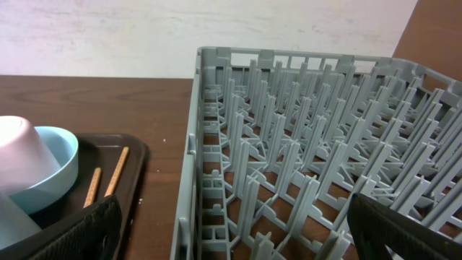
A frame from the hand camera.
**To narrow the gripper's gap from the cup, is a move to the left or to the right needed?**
Left.

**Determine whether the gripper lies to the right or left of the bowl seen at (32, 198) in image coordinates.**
Right.

